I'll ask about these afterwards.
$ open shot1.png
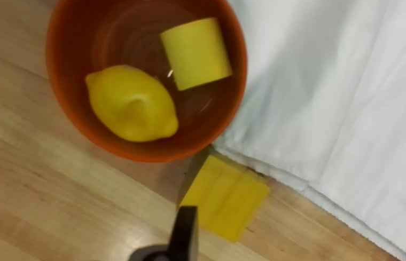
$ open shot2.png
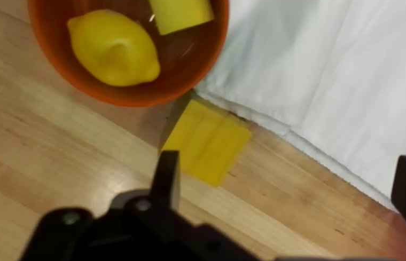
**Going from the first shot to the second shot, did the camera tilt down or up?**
down

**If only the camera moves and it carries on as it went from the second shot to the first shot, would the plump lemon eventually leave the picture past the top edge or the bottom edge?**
the bottom edge

